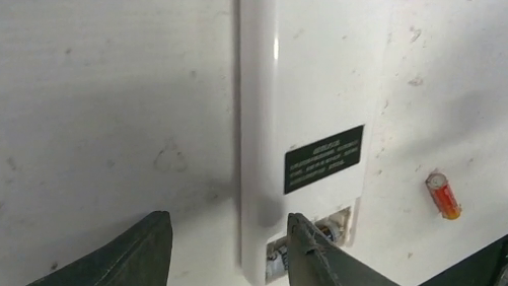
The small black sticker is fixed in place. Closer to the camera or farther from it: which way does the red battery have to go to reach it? Closer.
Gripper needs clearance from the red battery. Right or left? Left.
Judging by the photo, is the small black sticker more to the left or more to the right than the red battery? Left.
